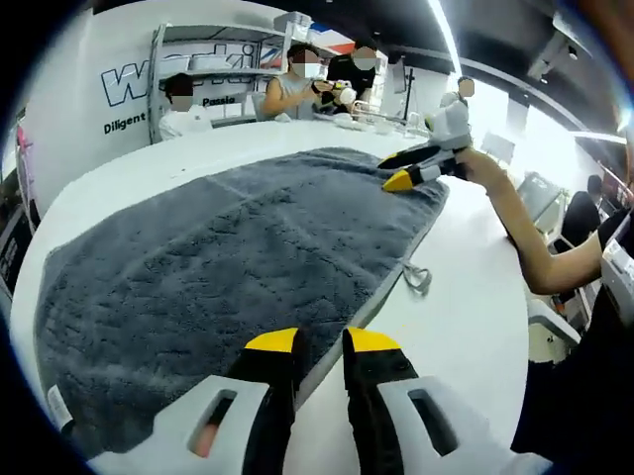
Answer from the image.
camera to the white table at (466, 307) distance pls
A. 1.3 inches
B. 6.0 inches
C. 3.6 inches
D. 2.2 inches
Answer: B
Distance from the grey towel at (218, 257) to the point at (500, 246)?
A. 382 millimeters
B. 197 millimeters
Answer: A
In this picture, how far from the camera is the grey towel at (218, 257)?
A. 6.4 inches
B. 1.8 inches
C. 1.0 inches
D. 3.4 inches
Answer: A
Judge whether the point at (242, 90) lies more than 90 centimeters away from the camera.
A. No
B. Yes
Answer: B
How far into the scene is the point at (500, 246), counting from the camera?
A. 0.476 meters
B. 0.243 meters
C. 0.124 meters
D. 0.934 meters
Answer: B
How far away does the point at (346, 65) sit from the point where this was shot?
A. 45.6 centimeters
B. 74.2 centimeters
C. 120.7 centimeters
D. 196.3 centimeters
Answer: C
